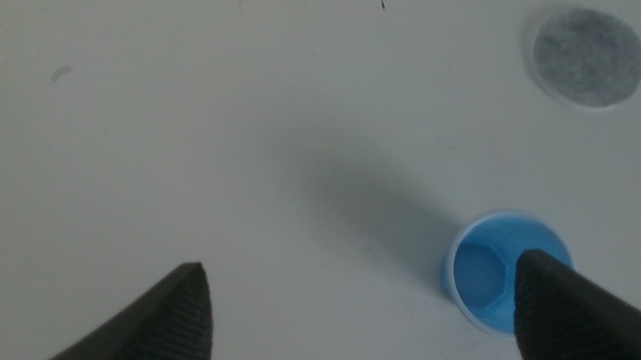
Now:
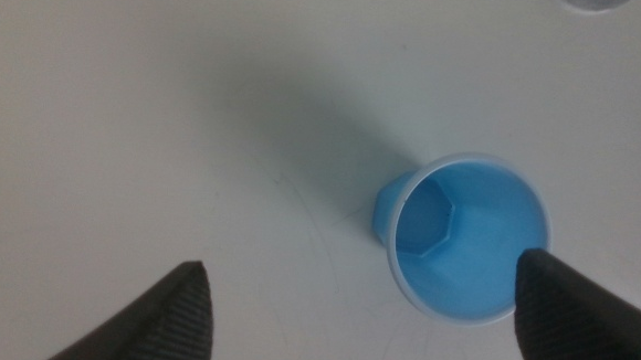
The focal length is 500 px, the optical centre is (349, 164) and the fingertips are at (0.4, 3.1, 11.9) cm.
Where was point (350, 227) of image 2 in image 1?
[424, 285]
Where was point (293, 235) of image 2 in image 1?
[379, 293]
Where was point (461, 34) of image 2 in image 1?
[496, 134]
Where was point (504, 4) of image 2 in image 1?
[527, 110]
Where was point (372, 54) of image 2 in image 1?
[429, 154]
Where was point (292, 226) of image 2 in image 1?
[378, 286]
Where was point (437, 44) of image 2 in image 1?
[478, 143]
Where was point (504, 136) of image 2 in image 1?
[542, 208]
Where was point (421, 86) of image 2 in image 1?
[469, 174]
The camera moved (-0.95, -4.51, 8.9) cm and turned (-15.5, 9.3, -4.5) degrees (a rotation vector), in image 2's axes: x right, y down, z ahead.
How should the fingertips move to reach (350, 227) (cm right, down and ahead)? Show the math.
In image 1: (424, 285)
Lens distortion: small
With the camera's turn undone = (424, 285) rotated by (15.5, -9.3, 4.5) degrees = (337, 149)
Shift in y = 149 - 227 = -78 px
Pixels from centre = 149 - 164 = -15 px
Depth = (focal length · move down - pixels from centre · move ahead) / shift = (500 · (-4.51) - (-15) · 8.9) / (-78) = (-2255 - (-133.5)) / (-78) = -2121.5 / (-78) = 27.2 cm
Right of the camera = (x - centre x) · depth / focal length = (350 - 349) · 27.2 / 500 = 0.1 cm
Down from the camera = (y - centre y) · depth / focal length = (227 - 164) · 27.2 / 500 = 3.4 cm
From the fingertips = (right, down, depth) - fingertips = (0.1, 3.4, 27.2) - (0.4, 3.1, 11.9) = (-0.3, 0.3, 15.3) cm
Between the fingers? no
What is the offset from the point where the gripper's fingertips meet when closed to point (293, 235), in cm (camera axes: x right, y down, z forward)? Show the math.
In image 1: (379, 293)
Lens distortion: small
With the camera's turn undone = (379, 293) rotated by (15.5, -9.3, 4.5) degrees = (293, 154)
Shift in y = 154 - 235 = -81 px
Pixels from centre = 154 - 164 = -10 px
Depth = (focal length · move down - pixels from centre · move ahead) / shift = (500 · (-4.51) - (-10) · 8.9) / (-81) = (-2255 - (-89)) / (-81) = -2166 / (-81) = 26.7 cm
Right of the camera = (x - centre x) · depth / focal length = (293 - 349) · 26.7 / 500 = -3.0 cm
Down from the camera = (y - centre y) · depth / focal length = (235 - 164) · 26.7 / 500 = 3.8 cm
From the fingertips = (right, down, depth) - fingertips = (-3.0, 3.8, 26.7) - (0.4, 3.1, 11.9) = (-3.4, 0.7, 14.8) cm
Between the fingers? no
